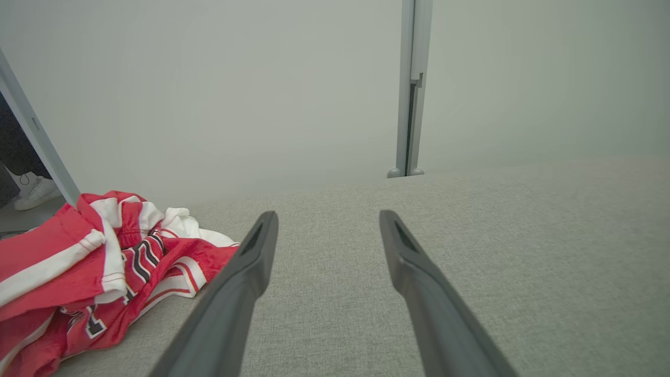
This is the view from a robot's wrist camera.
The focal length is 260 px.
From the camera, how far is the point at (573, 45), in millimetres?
617

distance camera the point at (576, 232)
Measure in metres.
0.277

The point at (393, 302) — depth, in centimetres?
22.5

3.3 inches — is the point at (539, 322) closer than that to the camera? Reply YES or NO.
NO

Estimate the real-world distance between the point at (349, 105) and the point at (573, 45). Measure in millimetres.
591

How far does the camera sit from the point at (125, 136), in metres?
0.679

